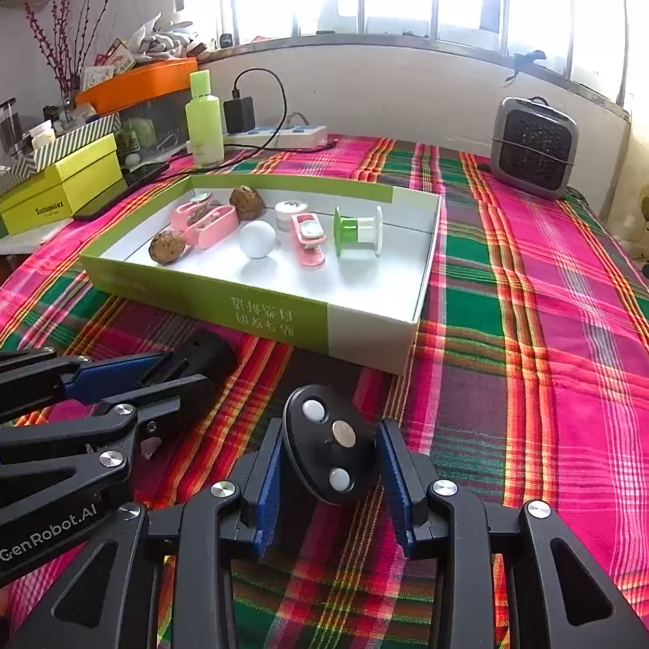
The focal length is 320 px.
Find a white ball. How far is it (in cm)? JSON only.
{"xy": [258, 237], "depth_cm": 20.4}
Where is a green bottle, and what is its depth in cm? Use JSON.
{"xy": [203, 108], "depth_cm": 32.3}
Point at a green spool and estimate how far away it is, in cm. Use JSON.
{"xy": [345, 228], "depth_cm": 20.1}
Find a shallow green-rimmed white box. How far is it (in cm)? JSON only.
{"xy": [295, 312], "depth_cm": 14.2}
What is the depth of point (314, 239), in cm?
19.5
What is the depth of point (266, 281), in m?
0.20
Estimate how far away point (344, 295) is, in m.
0.19
